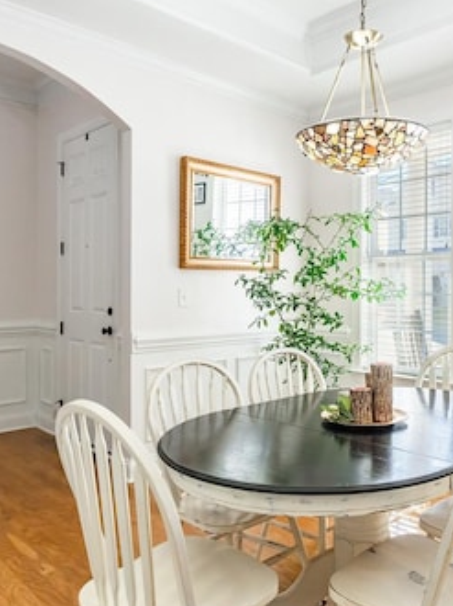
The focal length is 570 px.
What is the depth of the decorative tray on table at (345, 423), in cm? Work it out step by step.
Endpoints: (320, 412), (407, 421)
Actual size ≈ 31.5 cm
Size in pixels = √((407 - 320)² + (421 - 412)²) = 87 px
Distance from the camera = focal length · actual size / size in pixels = 570 · 31.5 / 87 = 206.4 cm
